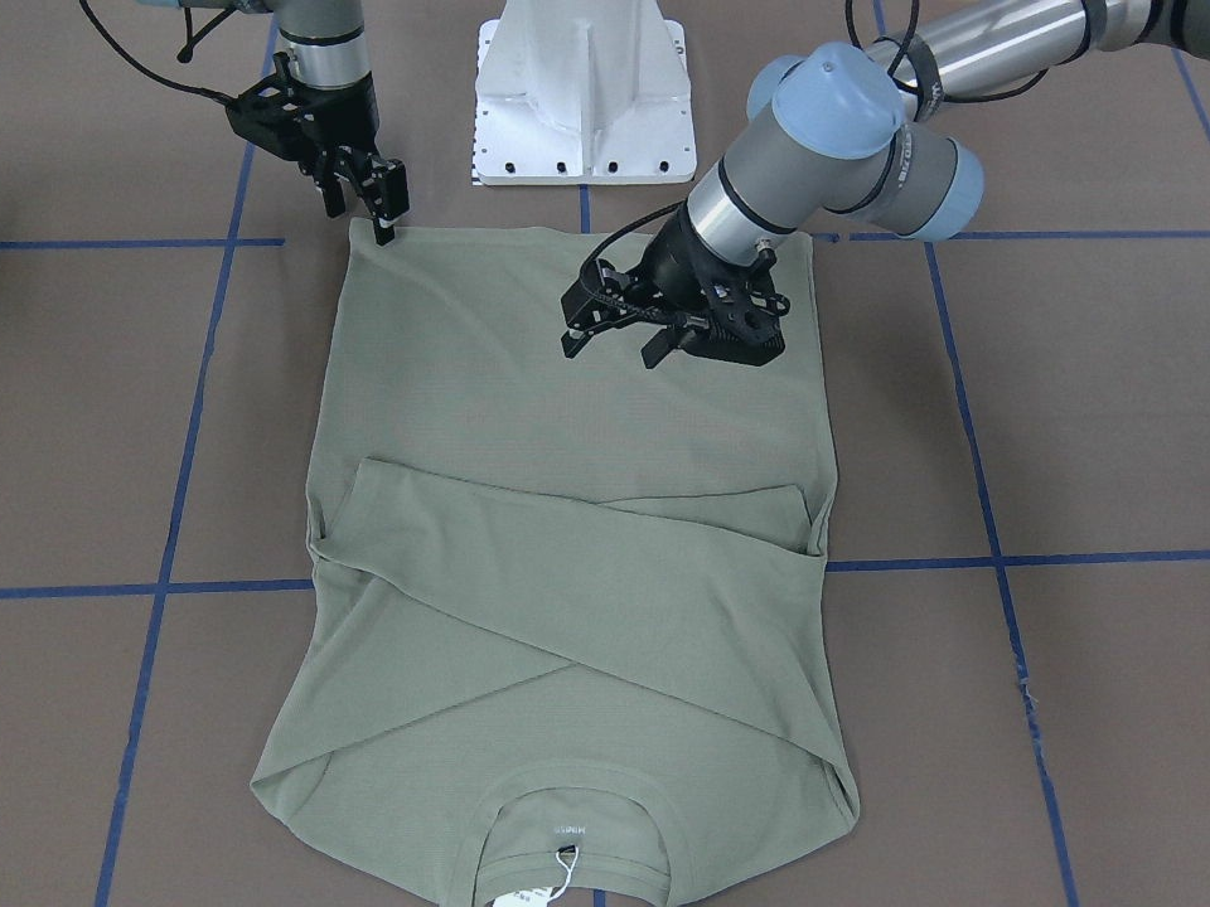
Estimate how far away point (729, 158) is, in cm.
61.0
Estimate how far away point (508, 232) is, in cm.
98.8
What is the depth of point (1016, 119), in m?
1.116
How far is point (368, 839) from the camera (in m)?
0.725
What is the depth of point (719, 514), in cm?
85.5
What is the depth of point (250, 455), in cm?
87.5
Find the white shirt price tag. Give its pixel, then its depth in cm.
(530, 896), 71.6 cm
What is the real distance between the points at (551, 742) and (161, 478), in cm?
46.3
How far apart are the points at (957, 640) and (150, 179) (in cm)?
101.9
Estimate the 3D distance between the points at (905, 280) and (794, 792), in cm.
58.0
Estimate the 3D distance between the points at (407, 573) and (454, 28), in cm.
74.1
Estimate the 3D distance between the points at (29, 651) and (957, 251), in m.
1.036
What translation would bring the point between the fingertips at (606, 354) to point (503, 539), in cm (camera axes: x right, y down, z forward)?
-10.1, 17.1, 4.9
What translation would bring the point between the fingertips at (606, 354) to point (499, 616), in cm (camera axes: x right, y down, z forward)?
-10.1, 24.0, 2.3
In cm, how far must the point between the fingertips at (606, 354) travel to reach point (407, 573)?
27.5
